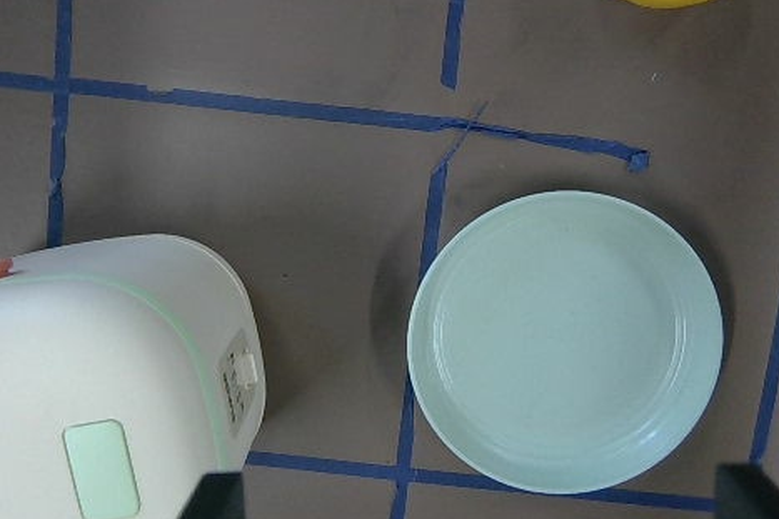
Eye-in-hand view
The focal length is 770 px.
The range from the camera to the button at column 97, row 448 is 330 mm.
